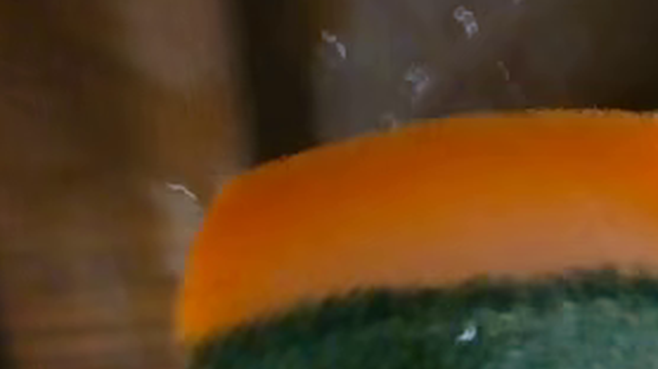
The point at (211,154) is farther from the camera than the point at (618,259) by 11 cm.
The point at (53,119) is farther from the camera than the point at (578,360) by 11 cm.
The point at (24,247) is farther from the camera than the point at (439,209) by 11 cm.
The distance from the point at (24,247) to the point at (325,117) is 7 cm.
